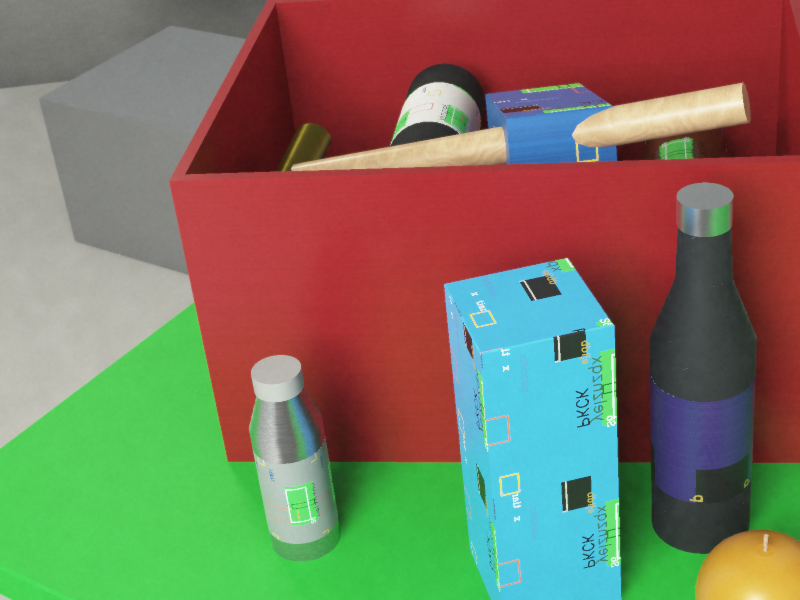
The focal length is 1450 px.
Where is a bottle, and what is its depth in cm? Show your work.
Pixel: (292, 462)
Endpoints: (256, 464), (327, 451)
Span in pixels = sqrt((327 - 256)^2 + (464 - 451)^2) = 72 px
Physical span: about 4.3 cm
Depth = focal length * physical span / span in pixels = 1450 * 4.3 / 72 = 86.6 cm
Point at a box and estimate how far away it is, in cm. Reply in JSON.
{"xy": [537, 432], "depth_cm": 77.1}
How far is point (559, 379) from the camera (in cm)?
75.7
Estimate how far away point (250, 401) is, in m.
0.971
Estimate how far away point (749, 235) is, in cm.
85.5
